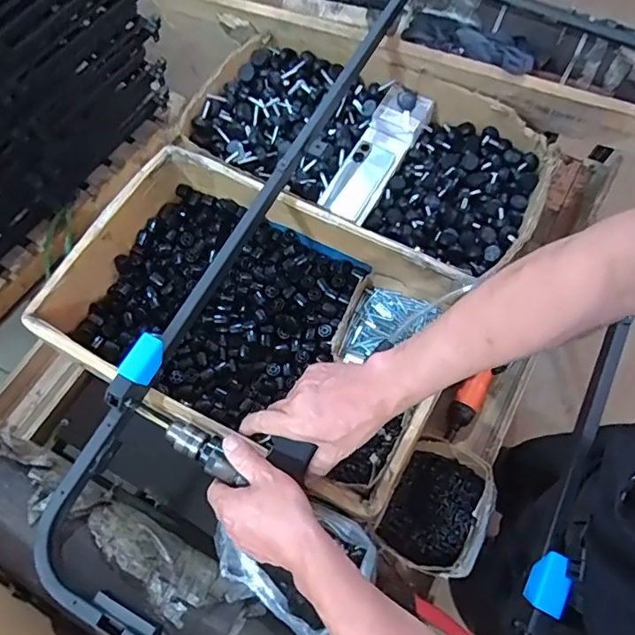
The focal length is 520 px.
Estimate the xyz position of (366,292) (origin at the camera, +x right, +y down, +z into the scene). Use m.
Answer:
(0.080, -0.041, 0.838)

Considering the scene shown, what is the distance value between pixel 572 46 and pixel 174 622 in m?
1.02

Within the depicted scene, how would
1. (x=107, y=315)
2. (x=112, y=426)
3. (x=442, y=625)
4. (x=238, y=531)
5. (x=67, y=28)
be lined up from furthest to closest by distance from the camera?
(x=67, y=28) > (x=107, y=315) > (x=442, y=625) > (x=112, y=426) > (x=238, y=531)

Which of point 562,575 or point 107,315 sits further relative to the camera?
point 107,315

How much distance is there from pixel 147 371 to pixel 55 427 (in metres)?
0.35

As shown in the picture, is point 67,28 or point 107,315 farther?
point 67,28

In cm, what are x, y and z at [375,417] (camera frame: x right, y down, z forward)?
(5.9, 10.3, 52.9)

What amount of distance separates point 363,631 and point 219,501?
7.40 inches

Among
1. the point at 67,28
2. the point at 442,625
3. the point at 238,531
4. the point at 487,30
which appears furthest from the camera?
the point at 67,28

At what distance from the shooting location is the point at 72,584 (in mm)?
543

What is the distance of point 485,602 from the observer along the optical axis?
69.8 centimetres

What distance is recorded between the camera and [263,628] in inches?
21.79

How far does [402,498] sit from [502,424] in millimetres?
206

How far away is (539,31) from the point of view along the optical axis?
0.89 meters

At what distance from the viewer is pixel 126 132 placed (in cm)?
185.1

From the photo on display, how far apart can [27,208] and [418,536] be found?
5.388 ft

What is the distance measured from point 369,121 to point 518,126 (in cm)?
25.7

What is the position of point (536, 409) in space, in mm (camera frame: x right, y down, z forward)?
(622, 263, 1471)

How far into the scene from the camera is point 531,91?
2.848 feet

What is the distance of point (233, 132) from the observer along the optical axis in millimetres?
939

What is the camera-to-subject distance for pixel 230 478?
560 millimetres

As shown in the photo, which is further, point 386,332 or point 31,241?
point 31,241

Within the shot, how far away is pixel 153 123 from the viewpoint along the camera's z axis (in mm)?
1847
